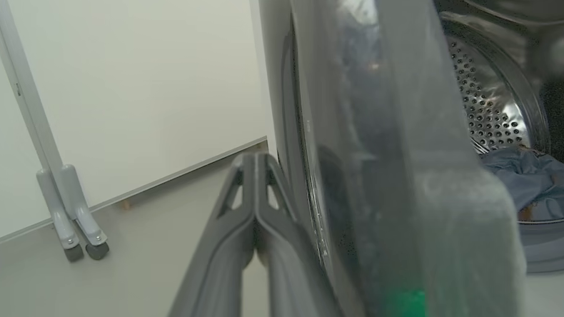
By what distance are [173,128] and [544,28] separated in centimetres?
92.8

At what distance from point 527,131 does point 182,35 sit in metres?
0.870

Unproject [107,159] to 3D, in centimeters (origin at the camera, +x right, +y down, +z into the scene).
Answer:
(-53.6, 0.5, 104.5)

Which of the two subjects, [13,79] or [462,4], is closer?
[462,4]

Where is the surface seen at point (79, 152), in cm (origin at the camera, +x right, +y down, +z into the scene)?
(-60.2, -1.6, 100.0)

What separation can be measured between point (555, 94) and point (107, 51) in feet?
3.277

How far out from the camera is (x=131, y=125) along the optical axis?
104.5cm

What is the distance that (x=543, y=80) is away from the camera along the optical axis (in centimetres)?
55.0

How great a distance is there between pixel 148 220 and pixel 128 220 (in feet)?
0.244

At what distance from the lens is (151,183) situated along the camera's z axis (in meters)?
1.134

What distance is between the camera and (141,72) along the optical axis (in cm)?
100.6

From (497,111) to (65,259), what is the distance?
3.401ft

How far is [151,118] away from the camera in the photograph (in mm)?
1064

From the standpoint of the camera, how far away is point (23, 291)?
815 millimetres

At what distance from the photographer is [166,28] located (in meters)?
0.999

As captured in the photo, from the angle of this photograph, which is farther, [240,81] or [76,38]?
[240,81]

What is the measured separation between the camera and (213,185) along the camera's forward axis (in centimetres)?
118.4

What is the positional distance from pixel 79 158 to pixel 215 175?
1.465 ft

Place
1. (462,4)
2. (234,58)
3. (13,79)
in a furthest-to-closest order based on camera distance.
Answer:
(234,58)
(13,79)
(462,4)

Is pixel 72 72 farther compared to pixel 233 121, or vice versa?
pixel 233 121

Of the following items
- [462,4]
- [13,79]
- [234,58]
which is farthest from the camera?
[234,58]

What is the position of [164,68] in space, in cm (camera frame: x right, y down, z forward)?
(-35.6, -27.4, 103.3)

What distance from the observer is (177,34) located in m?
1.018
